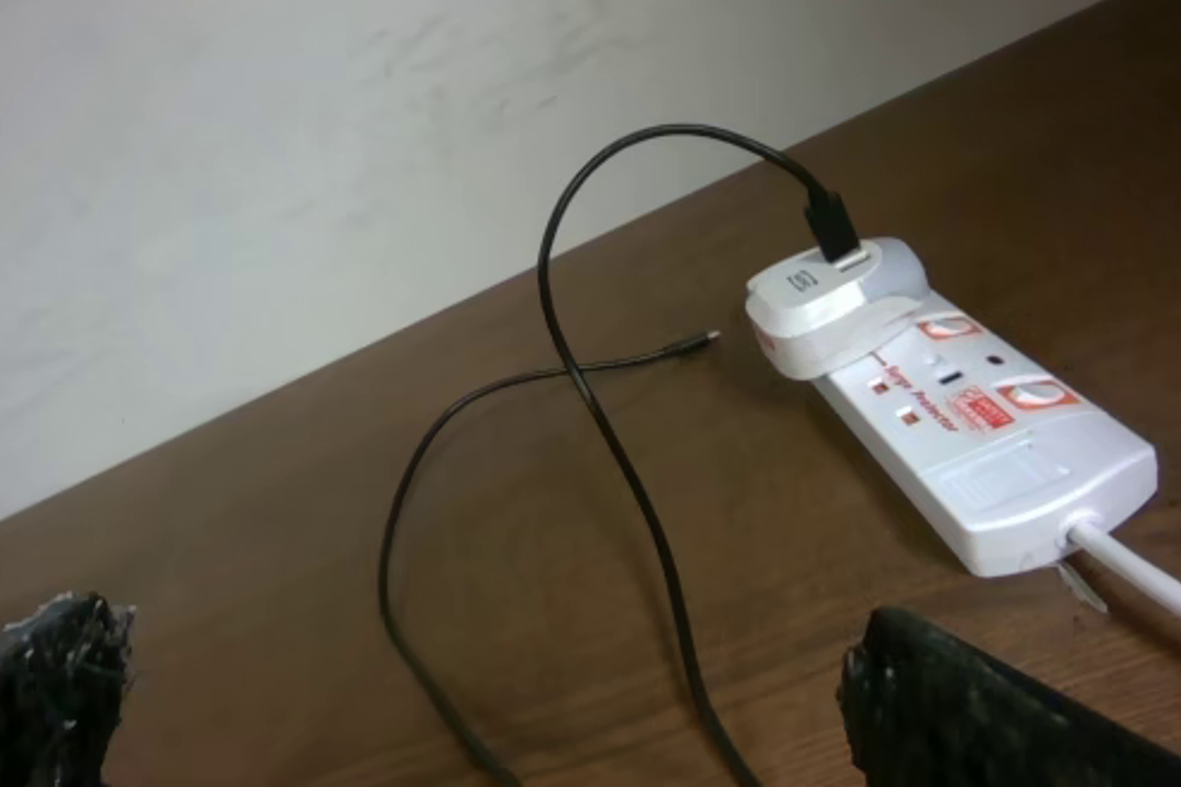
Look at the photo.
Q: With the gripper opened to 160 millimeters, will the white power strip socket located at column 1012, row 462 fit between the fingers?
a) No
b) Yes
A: b
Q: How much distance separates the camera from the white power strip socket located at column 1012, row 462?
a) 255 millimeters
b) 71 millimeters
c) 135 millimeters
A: a
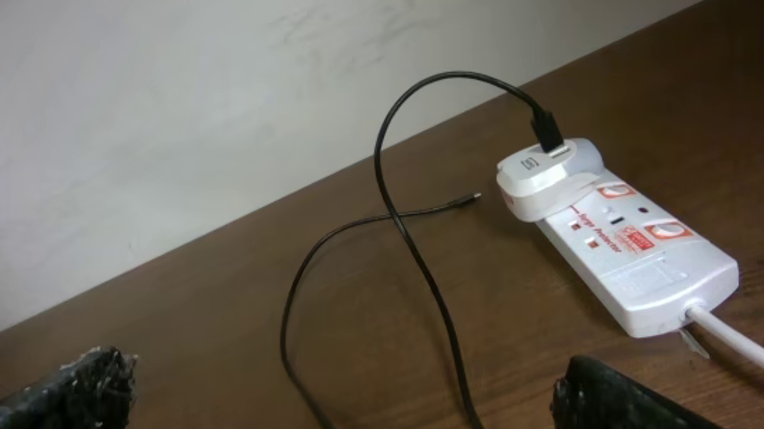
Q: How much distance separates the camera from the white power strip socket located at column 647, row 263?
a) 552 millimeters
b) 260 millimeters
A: b
